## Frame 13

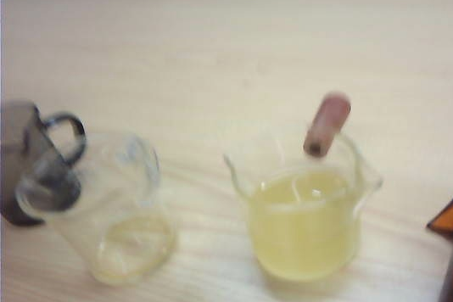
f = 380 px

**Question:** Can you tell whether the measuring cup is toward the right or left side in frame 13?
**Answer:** right

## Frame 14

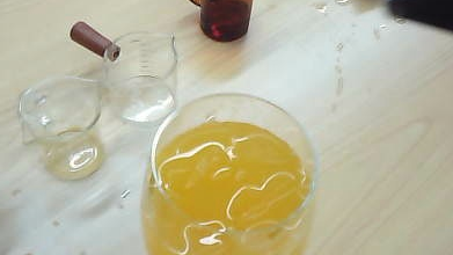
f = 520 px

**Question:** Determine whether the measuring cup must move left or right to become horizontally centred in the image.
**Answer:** right

